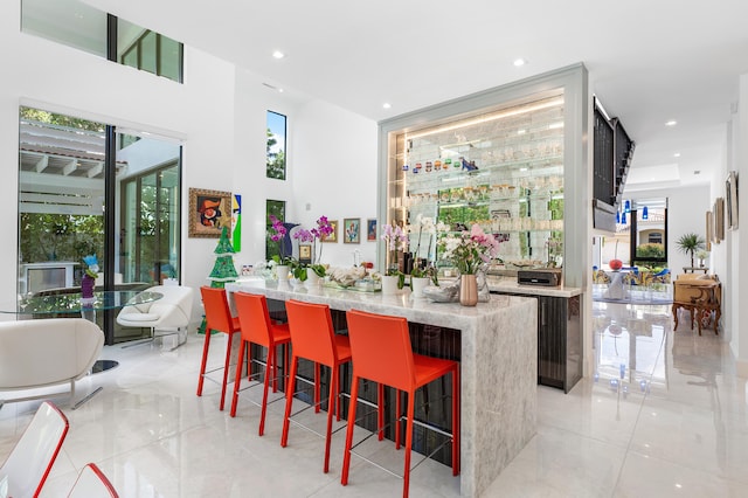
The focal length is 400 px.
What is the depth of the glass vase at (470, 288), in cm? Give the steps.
Edge pixels: (468, 274), (468, 306)
Real size ≈ 19.6 cm
Size in the image = 306 − 274 = 32 px
Depth = focal length × real size / size in the image = 400 × 19.6 / 32 = 245.0 cm
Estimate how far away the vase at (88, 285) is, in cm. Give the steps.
Edge pixels: (87, 273), (86, 299)
Real size ≈ 25.8 cm
Size in the image = √((87 − 86)² + (299 − 273)²) = 26 px
Depth = focal length × real size / size in the image = 400 × 25.8 / 26 = 396.9 cm
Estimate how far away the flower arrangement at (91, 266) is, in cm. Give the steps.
Edge pixels: (91, 254), (95, 279)
Real size ≈ 25.2 cm
Size in the image = √((95 − 91)² + (279 − 254)²) = 25 px
Depth = focal length × real size / size in the image = 400 × 25.2 / 25 = 403.2 cm
